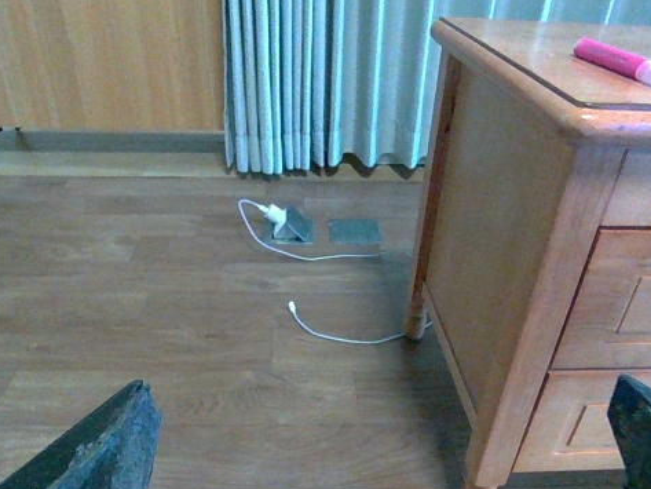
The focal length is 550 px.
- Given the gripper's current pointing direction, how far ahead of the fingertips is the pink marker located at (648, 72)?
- About 14 inches
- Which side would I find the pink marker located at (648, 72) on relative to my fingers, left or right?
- Right
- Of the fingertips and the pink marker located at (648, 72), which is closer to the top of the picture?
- The pink marker located at (648, 72)
